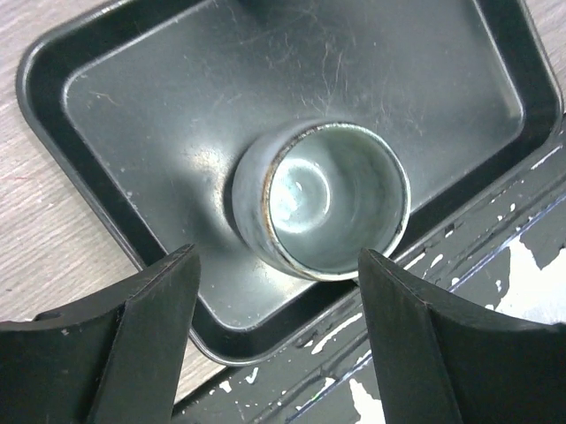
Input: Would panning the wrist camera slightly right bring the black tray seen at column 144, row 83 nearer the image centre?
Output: no
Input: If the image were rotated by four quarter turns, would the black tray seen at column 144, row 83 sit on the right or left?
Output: left
